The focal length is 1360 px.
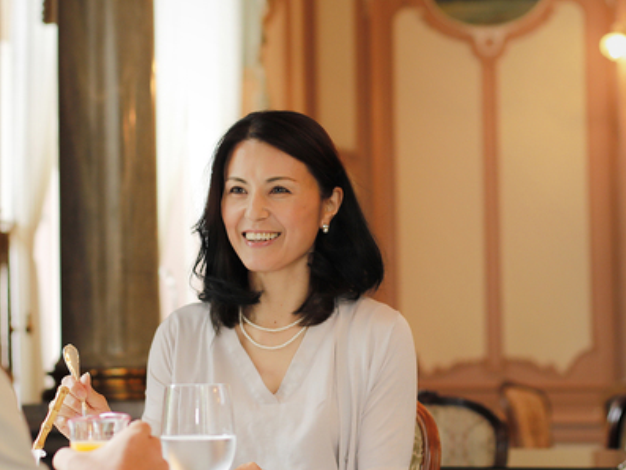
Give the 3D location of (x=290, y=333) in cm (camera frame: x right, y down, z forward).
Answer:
(-4, 18, 248)

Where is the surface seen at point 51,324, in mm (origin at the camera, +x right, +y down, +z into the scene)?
(-1058, 360, 5485)

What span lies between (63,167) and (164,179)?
167 centimetres

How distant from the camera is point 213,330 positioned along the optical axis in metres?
2.50

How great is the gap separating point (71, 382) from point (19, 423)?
785mm

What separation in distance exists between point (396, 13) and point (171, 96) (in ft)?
7.73

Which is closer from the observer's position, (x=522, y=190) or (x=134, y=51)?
(x=134, y=51)

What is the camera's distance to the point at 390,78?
8.05 meters

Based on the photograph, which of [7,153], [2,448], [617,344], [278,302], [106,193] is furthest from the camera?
[617,344]

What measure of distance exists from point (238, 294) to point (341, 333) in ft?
0.69

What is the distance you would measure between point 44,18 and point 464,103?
3.25 m

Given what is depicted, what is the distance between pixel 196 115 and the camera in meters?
6.36

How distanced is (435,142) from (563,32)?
96 centimetres

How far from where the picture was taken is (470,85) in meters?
7.95

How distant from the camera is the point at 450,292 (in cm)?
794

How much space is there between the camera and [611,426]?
4.98 metres

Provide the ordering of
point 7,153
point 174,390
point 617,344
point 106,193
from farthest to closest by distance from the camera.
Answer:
point 617,344, point 7,153, point 106,193, point 174,390

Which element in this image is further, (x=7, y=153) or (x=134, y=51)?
(x=7, y=153)

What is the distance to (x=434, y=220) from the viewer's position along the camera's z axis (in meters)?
7.98

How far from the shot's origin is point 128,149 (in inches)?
171

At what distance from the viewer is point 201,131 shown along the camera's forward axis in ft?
20.7

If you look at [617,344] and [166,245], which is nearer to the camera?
[166,245]

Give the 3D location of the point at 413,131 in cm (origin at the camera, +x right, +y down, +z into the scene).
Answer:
(59, -61, 802)
